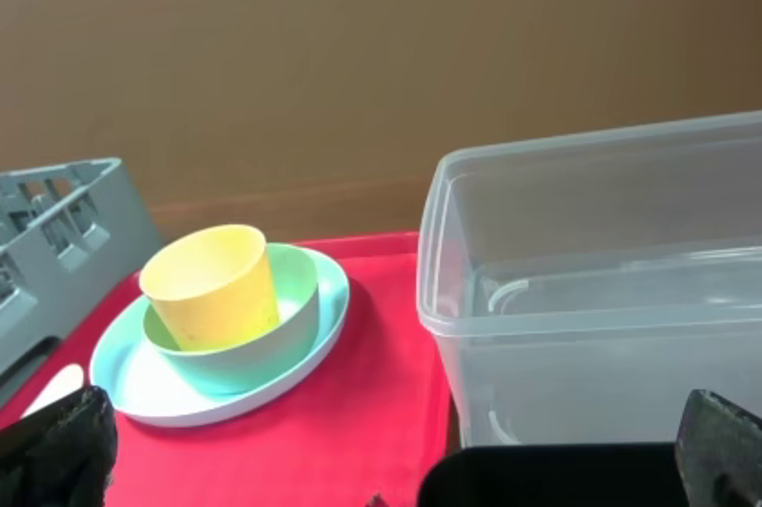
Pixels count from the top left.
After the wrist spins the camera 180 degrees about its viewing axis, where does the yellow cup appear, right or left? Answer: right
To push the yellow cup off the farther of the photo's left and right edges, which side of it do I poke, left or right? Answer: left
